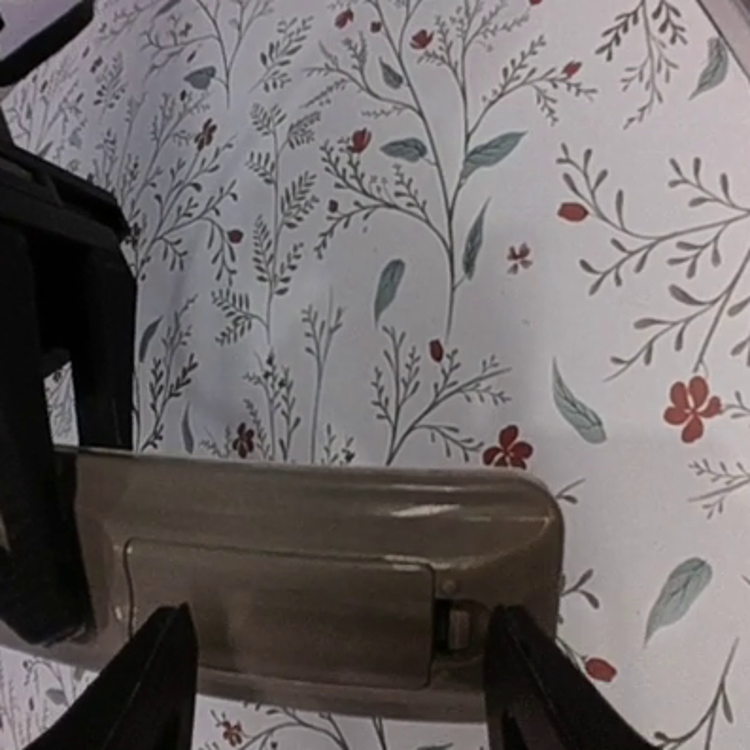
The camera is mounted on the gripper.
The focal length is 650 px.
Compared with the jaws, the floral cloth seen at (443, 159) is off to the right.
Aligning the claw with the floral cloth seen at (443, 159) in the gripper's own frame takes 4.1 cm to the right and 3.5 cm up.
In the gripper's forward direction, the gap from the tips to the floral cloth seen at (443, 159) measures 19.5 cm.
